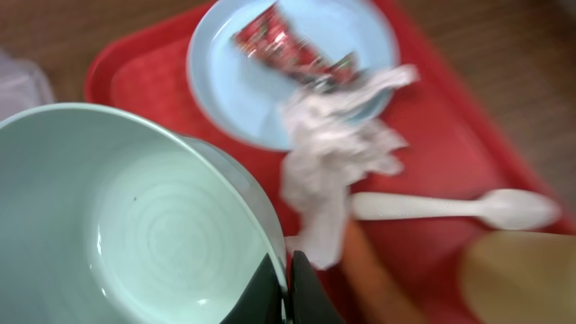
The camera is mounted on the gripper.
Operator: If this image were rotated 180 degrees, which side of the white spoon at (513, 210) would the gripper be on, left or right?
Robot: right
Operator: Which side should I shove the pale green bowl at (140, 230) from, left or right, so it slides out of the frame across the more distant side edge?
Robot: left
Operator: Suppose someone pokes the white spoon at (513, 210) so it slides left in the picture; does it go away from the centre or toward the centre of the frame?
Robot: toward the centre
